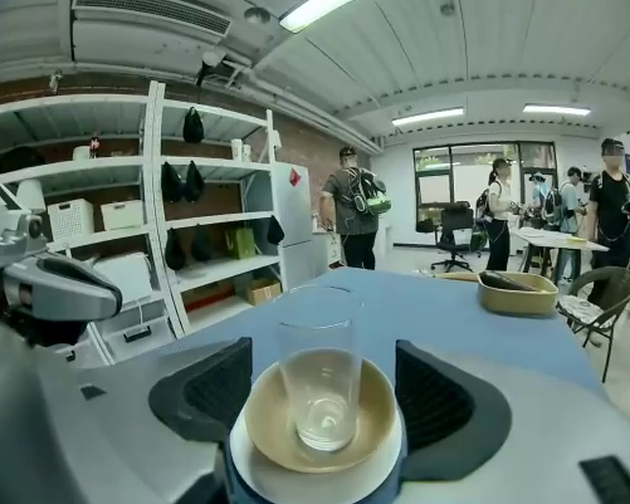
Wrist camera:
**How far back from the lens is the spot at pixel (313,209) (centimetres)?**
306.2 cm

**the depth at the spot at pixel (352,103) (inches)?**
109.0 in

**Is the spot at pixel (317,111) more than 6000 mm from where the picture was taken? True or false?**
false

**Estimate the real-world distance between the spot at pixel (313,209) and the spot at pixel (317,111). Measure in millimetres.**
1505 mm

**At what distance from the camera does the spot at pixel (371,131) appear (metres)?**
3.922 m

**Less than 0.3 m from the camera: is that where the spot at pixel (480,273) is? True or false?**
false

